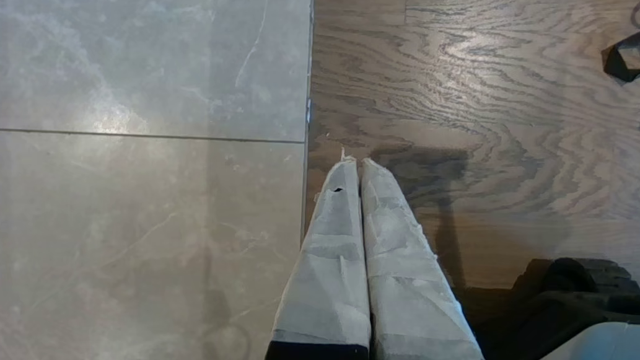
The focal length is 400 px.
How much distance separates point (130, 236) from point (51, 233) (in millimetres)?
123

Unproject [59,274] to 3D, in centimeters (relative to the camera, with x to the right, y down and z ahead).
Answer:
(-39.2, 14.3, 59.6)

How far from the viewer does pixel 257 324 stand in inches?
23.05

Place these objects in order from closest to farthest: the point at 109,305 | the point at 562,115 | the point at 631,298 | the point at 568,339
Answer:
1. the point at 568,339
2. the point at 631,298
3. the point at 562,115
4. the point at 109,305

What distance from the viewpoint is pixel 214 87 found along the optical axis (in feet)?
1.859

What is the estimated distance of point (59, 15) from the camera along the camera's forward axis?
0.571m

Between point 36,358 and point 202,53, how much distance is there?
537 mm

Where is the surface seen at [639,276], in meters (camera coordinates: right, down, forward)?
(0.465, 0.140, 0.561)

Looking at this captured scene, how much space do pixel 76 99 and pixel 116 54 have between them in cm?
8.8

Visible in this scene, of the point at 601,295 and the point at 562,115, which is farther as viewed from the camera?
the point at 562,115

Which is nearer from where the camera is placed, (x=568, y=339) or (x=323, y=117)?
(x=568, y=339)

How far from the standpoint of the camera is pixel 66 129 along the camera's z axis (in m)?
0.580

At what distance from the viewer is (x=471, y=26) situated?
1.804 feet

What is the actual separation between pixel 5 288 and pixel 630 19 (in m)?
0.991

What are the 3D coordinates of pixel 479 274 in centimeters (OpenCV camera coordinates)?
(23.7, 13.8, 57.1)

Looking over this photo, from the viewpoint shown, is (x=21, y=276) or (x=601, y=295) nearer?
(x=601, y=295)

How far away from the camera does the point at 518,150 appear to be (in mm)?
557

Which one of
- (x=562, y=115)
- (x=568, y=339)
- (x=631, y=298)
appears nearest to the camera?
(x=568, y=339)

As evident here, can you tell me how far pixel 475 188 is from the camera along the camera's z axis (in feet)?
1.847

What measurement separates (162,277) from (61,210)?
180 mm

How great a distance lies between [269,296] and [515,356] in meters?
0.331

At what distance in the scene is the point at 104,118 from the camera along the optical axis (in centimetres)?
57.5

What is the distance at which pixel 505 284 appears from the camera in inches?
22.46
